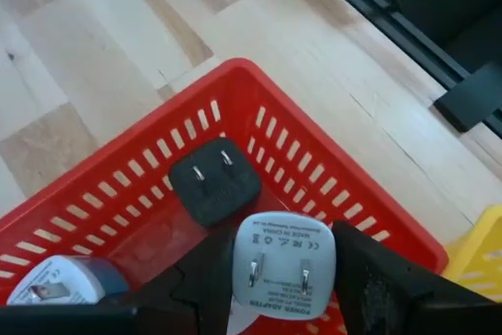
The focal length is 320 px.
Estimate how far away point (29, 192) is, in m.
0.170
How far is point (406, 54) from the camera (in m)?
0.209
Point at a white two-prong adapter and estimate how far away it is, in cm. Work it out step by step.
Pixel: (284, 263)
Opposite edges: (281, 319), (287, 213)
Size in the image = √((287 − 281)² + (319 − 213)²) = 106 px
Physical size ≈ 3.0 cm
Distance = focal length × physical size ÷ size in the image = 320 × 3.0 ÷ 106 = 9.1 cm
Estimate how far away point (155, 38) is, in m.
0.204
